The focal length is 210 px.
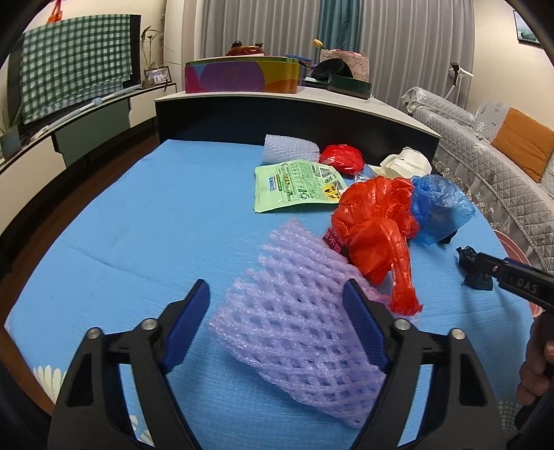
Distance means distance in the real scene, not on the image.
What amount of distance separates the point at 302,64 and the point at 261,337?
501 millimetres

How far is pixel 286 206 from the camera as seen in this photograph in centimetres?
24.3

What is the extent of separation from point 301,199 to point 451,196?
17.0cm

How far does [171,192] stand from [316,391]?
0.860 ft

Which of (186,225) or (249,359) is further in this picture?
(186,225)

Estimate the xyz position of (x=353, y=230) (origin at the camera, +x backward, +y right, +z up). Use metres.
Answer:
(-0.166, 0.061, -0.004)

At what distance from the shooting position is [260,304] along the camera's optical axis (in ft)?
0.332

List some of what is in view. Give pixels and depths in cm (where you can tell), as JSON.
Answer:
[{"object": "blue mat", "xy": [138, 225], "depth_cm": 20.3}, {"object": "colourful box", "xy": [243, 74], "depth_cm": 32.8}, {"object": "blue bag", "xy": [440, 207], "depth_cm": 17.4}, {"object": "purple foam net", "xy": [298, 317]}, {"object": "smaller red bag", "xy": [342, 158], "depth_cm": 31.0}, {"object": "green packet", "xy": [294, 182], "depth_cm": 25.5}]

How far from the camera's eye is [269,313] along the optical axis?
0.099 meters

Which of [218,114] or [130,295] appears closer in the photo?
[130,295]

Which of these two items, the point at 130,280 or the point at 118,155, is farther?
the point at 118,155

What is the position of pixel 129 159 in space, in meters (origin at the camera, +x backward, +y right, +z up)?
(-1.101, -0.968, 0.434)

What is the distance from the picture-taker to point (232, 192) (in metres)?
0.258

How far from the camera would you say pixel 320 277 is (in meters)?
0.118

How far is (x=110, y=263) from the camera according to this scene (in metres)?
0.160

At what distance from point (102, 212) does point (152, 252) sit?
0.422 feet

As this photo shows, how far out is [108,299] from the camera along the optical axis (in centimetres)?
13.2

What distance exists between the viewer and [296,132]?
0.353 meters
